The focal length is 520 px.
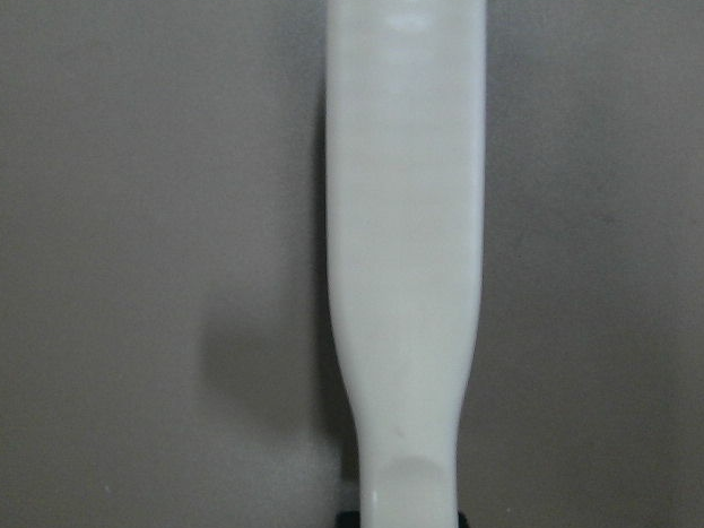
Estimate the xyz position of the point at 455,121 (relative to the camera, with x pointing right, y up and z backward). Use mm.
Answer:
(26, 36, -131)

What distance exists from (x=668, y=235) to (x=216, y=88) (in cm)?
17.4

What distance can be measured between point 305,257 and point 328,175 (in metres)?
0.061

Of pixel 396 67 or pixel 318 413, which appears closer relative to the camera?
pixel 396 67

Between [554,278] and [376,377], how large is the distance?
0.306ft

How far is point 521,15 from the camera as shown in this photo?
0.625ft

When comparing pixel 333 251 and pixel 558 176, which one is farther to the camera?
pixel 558 176

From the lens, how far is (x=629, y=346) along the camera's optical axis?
0.624 ft

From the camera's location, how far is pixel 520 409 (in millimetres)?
191

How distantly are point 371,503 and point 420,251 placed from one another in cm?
6.4

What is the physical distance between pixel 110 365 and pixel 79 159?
0.253 feet

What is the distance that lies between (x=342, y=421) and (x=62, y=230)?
0.412 feet

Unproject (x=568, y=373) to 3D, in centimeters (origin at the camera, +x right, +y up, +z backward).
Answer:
(7.9, -4.0, -19.1)

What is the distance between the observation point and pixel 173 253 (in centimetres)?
19.3

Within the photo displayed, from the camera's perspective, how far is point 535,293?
0.626 feet

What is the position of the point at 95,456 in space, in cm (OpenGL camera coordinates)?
(-9.5, -7.1, -19.4)

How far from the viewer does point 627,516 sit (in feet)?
0.623

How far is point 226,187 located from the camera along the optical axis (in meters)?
0.193

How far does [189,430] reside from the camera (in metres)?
0.193

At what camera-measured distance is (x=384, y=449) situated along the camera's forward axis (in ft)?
0.430

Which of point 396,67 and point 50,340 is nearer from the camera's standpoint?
point 396,67
